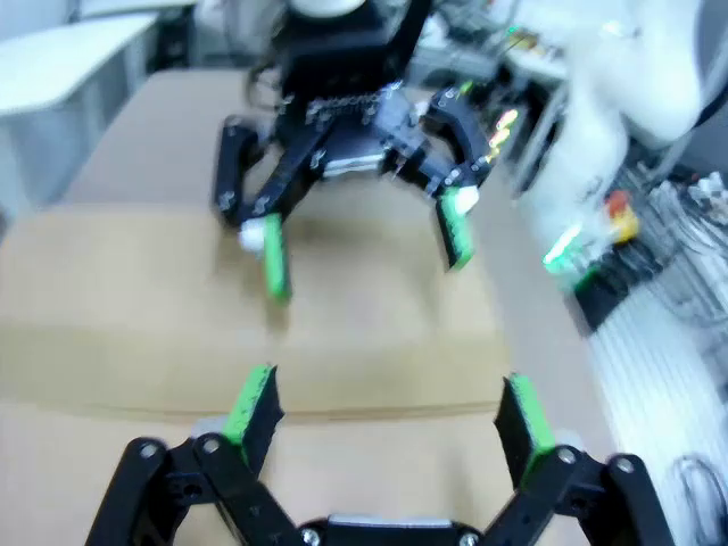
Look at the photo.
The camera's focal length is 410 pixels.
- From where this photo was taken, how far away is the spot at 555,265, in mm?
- about 635mm
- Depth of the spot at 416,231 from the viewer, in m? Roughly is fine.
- about 0.29m
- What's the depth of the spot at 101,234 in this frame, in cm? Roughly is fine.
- about 23cm
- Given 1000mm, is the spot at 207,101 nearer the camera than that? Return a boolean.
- true
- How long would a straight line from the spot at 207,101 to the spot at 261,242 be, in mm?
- about 486mm
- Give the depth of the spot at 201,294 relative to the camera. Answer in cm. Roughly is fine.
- about 22cm
